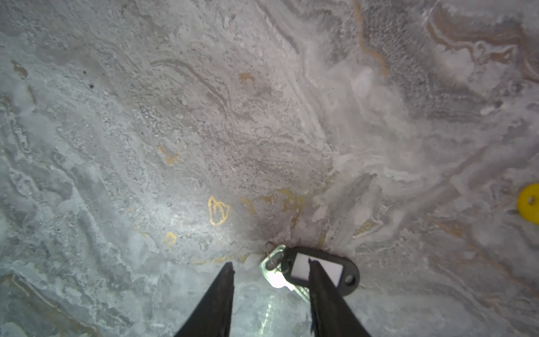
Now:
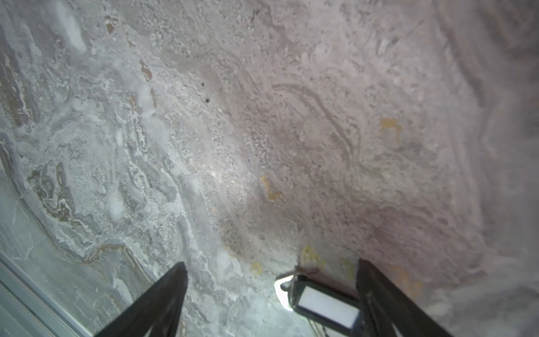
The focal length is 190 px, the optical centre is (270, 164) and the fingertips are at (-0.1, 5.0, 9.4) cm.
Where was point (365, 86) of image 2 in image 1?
[222, 52]
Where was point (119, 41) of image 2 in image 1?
out of view
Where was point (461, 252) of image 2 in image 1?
[319, 161]
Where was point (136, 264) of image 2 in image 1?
[31, 291]
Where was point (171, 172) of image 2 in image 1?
[63, 166]
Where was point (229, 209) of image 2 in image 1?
[132, 186]
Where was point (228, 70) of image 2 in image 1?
[108, 56]
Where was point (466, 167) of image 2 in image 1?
[302, 97]
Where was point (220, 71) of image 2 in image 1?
[100, 58]
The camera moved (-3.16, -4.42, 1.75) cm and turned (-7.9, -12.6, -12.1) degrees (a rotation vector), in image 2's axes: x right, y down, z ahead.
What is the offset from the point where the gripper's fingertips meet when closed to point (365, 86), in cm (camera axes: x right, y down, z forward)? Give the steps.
In image 1: (222, 52)
Lens distortion: small
Corrected for the turn = (222, 52) rotated by (7.9, 12.6, 12.1) degrees = (291, 12)
Disparity in x = 291 - 365 = -74 px
Pixels from centre = 291 - 270 = 21 px
Depth = (focal length * move right - pixels from centre * move ahead) / disparity = (190 * (-3.16) - 21 * 1.75) / (-74) = (-600.4 - 36.75) / (-74) = -637.15 / (-74) = 8.6 cm
Right of the camera ≈ 4.3 cm
Down from the camera ≈ -3.3 cm
Offset = (right, down, depth) - fingertips = (4.3, -3.3, 8.6) - (-0.1, 5.0, 9.4) = (4.4, -8.3, -0.8) cm
Would the fingertips close on that exact spot? no
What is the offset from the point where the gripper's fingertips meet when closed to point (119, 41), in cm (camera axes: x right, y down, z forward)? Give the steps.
In image 1: out of view, so can't triangulate
Estimated depth ≈ 11.2 cm
Right of the camera ≈ -9.0 cm
Down from the camera ≈ -6.8 cm
Offset = (right, down, depth) - fingertips = (-9.0, -6.8, 11.2) - (-0.1, 5.0, 9.4) = (-8.9, -11.8, 1.8) cm
Would the fingertips close on that exact spot? no
